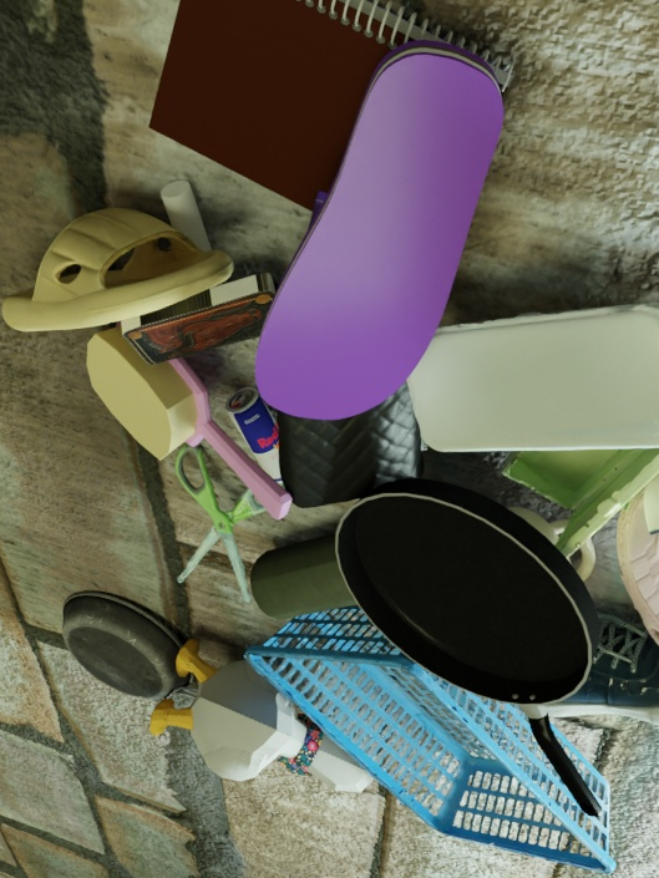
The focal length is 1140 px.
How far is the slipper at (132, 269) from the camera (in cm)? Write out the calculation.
Edges: (2, 317), (231, 259)
Real span across the view ≈ 18.1 cm
Span in pixels = √((231 − 2)² + (317 − 259)²) = 236 px
Depth = focal length × real span / span in pixels = 1140 × 18.1 / 236 = 87.4 cm
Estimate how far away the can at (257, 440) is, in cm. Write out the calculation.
Edges: (232, 394), (281, 482)
Real span across the view ≈ 9.0 cm
Span in pixels = √((281 − 232)² + (482 − 394)²) = 101 px
Depth = focal length × real span / span in pixels = 1140 × 9.0 / 101 = 101.6 cm
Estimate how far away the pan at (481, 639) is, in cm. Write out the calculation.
Edges: (347, 588), (599, 807)
Real span across the view ≈ 27.3 cm
Span in pixels = √((599 − 347)² + (807 − 588)²) = 334 px
Depth = focal length × real span / span in pixels = 1140 × 27.3 / 334 = 93.2 cm
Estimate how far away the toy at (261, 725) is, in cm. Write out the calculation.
Edges: (174, 661), (371, 787)
Real span across the view ≈ 26.8 cm
Span in pixels = √((371 − 174)² + (787 − 661)²) = 234 px
Depth = focal length × real span / span in pixels = 1140 × 26.8 / 234 = 130.6 cm
